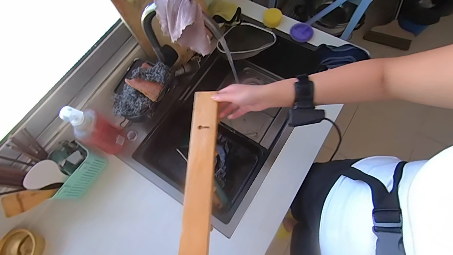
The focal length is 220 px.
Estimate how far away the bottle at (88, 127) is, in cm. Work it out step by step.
Endpoints: (60, 109), (121, 148)
Actual span ≈ 19.4 cm
Span in pixels = √((121 − 60)² + (148 − 109)²) = 72 px
Depth = focal length × actual span ÷ span in pixels = 220 × 19.4 ÷ 72 = 59.3 cm
